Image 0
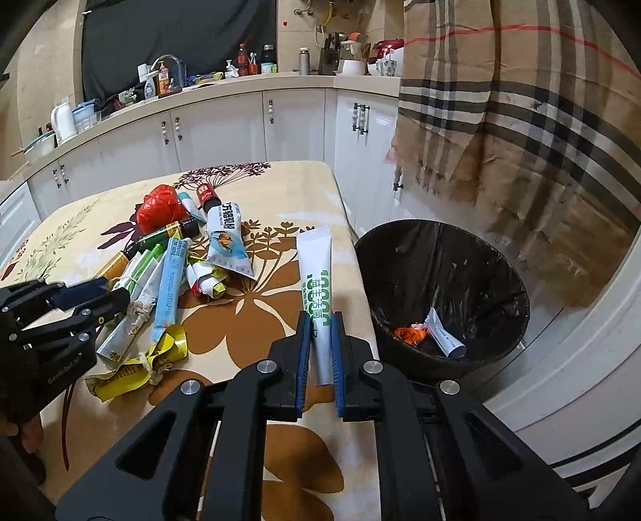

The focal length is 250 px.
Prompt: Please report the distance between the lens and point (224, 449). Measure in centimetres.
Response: I'd say 4.1 cm.

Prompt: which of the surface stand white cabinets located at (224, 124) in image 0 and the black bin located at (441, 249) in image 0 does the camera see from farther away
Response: That would be the surface stand white cabinets.

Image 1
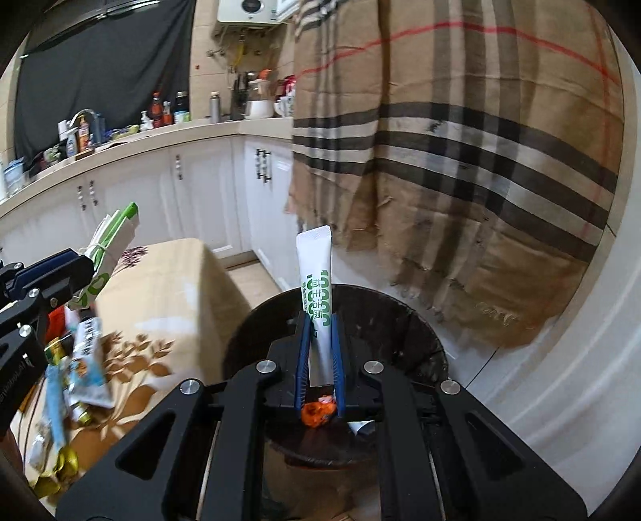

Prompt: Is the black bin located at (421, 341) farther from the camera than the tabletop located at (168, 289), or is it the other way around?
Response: My answer is the black bin.

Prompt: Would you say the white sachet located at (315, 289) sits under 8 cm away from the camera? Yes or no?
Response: no

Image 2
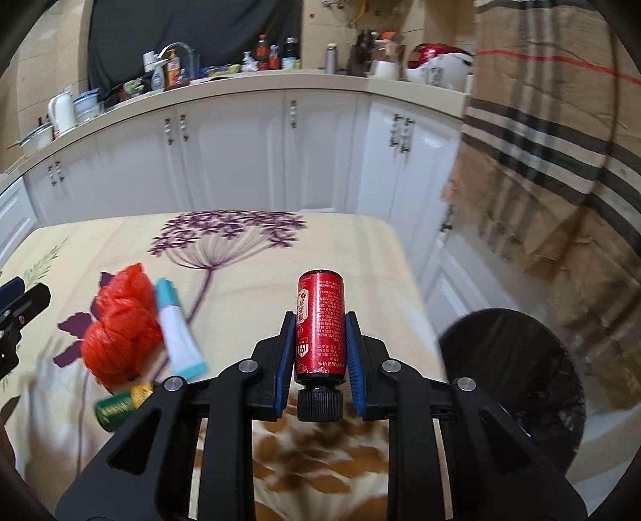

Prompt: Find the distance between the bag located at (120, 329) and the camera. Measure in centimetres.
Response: Around 11.0 cm.

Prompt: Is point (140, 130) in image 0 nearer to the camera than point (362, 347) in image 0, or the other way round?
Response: That's point (362, 347) in image 0.

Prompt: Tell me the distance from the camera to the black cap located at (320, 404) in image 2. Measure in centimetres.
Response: Close to 8.8 cm.

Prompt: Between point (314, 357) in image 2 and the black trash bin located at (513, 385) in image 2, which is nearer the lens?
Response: I'd say point (314, 357) in image 2.

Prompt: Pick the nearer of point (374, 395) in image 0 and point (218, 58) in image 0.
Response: point (374, 395) in image 0

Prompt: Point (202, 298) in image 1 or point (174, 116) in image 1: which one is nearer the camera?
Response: Point (202, 298) in image 1.

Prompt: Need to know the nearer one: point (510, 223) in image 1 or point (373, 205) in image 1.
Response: Point (510, 223) in image 1, by the look of it.

